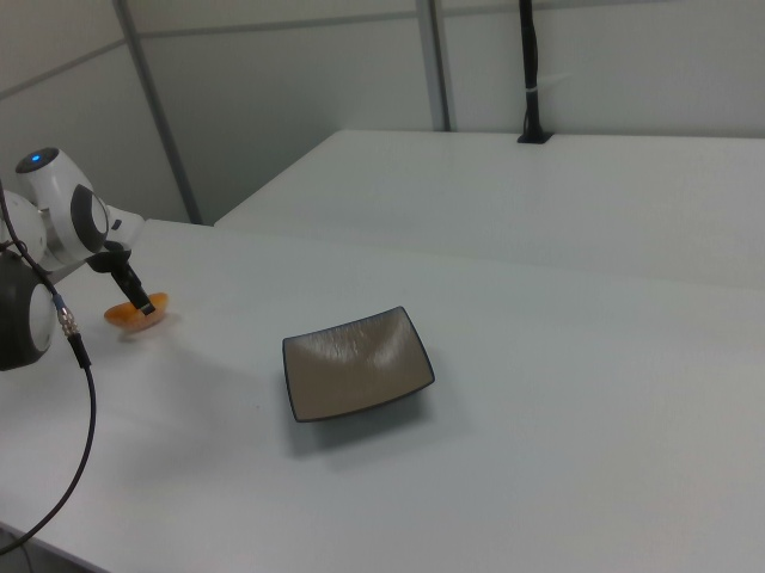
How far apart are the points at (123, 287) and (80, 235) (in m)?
0.198
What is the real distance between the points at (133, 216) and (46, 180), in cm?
16.1
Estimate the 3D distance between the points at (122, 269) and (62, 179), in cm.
21.7
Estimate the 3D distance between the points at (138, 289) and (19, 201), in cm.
42.9
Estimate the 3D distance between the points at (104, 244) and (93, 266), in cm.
7.9
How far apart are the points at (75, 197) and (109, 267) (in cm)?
18.9
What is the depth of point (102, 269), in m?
1.237
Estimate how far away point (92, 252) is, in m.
1.086
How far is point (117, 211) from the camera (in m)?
1.200
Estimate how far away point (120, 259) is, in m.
1.239
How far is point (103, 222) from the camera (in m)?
1.110
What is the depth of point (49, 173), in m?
1.070
